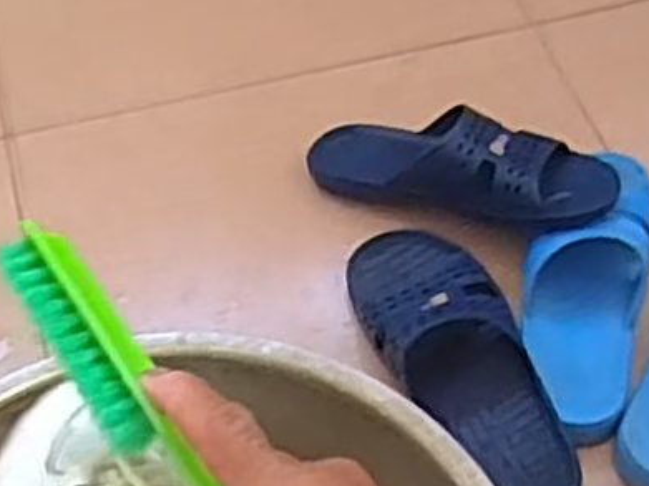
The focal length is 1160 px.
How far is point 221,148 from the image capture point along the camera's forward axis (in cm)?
98.2

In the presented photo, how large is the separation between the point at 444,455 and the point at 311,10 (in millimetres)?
532

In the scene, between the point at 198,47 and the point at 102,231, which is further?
the point at 198,47

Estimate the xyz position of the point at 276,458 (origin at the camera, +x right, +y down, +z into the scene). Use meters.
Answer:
(-0.014, 0.063, 0.339)

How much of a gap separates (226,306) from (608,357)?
0.290m

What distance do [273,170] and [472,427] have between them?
0.280m

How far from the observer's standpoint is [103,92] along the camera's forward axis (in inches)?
40.19

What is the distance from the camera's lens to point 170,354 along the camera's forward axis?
0.714 meters

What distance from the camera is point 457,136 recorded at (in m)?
0.880

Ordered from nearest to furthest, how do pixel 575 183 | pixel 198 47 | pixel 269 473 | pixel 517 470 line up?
1. pixel 269 473
2. pixel 517 470
3. pixel 575 183
4. pixel 198 47

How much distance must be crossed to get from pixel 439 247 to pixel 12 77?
1.386ft

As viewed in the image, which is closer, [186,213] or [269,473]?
[269,473]

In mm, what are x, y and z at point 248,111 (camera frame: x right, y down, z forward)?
(-66, -114, 1003)

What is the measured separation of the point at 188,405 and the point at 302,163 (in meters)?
0.609

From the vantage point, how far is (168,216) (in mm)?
948

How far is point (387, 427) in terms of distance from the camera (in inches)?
27.34

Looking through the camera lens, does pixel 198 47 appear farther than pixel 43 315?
Yes

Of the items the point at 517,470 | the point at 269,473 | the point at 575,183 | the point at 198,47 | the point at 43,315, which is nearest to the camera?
the point at 269,473

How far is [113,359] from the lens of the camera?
376 mm

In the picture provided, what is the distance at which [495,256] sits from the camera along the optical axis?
88.8cm

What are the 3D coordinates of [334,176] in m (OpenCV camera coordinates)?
(0.008, -0.054, 0.930)

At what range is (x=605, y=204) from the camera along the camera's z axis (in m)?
0.866

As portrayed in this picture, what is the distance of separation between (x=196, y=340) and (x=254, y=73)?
0.380 m
